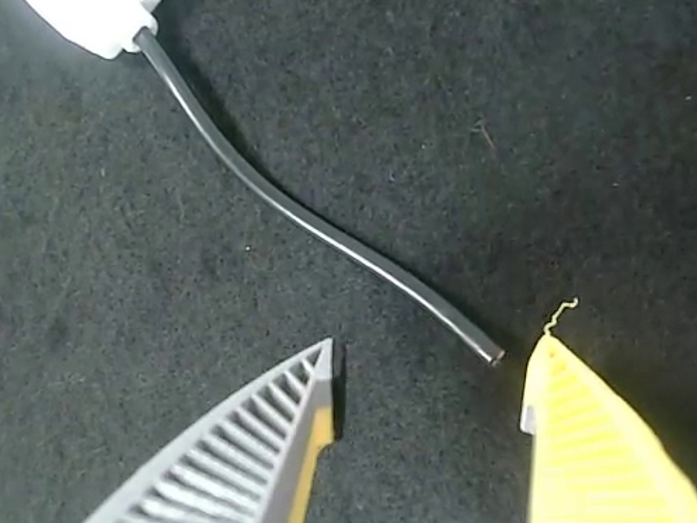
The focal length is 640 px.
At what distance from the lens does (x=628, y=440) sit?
95 millimetres

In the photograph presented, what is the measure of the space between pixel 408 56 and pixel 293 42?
1.25 inches

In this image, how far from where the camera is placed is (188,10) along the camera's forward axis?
179mm

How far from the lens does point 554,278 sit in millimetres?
140

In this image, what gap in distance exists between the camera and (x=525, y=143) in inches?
5.67

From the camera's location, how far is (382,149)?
15.6cm

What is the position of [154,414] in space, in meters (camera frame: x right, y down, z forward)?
(-0.052, 0.041, 0.175)

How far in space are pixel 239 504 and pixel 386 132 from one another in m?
0.098

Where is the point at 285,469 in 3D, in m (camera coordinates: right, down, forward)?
(-0.009, 0.031, 0.095)

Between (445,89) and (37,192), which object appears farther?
(37,192)

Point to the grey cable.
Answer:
[358, 258]

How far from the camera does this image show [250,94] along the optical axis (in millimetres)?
170

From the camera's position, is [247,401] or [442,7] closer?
[247,401]

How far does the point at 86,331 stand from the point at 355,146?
94 mm

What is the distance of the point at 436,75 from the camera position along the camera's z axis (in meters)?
0.153

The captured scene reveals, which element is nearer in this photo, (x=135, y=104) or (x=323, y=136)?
(x=323, y=136)

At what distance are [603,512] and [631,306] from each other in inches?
2.44

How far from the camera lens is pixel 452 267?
148 mm
